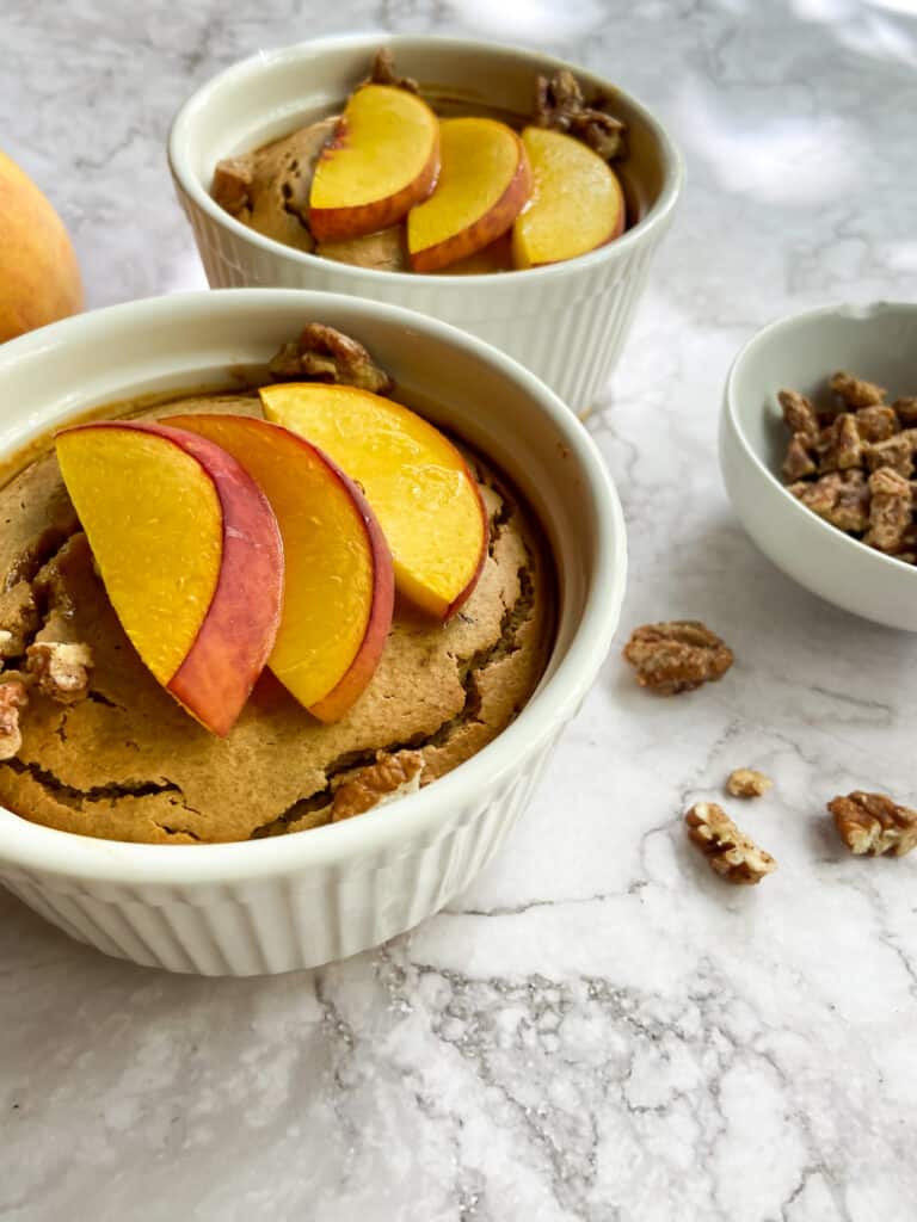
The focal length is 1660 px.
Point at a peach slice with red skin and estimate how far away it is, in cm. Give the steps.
Pixel: (182, 557)
Edges: (117, 420), (245, 702)
Size in pixels = √((245 - 117)² + (702 - 420)²) = 310 px
Actual size ≈ 4.6 cm
Depth = focal length · actual size / size in pixels = 1660 · 4.6 / 310 = 24.6 cm
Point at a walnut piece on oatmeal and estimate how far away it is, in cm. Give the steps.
Pixel: (328, 360)
Edges: (281, 349), (394, 383)
Size in pixels = √((394 - 281)² + (383 - 349)²) = 118 px
Actual size ≈ 2.0 cm
Depth = focal length · actual size / size in pixels = 1660 · 2.0 / 118 = 28.1 cm
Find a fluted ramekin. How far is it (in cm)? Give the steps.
Pixel: (485, 306)
Edges: (184, 107), (642, 284)
Size in pixels = √((642 - 184)² + (284 - 107)²) = 491 px
Actual size ≈ 10.5 cm
Depth = focal length · actual size / size in pixels = 1660 · 10.5 / 491 = 35.5 cm
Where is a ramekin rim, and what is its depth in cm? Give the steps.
Pixel: (408, 276)
Edges: (166, 141), (679, 192)
Size in pixels = √((679 - 166)² + (192 - 141)²) = 516 px
Actual size ≈ 10.6 cm
Depth = focal length · actual size / size in pixels = 1660 · 10.6 / 516 = 34.1 cm
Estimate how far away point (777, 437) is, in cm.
36.0
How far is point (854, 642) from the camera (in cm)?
33.4
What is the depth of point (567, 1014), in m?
0.274
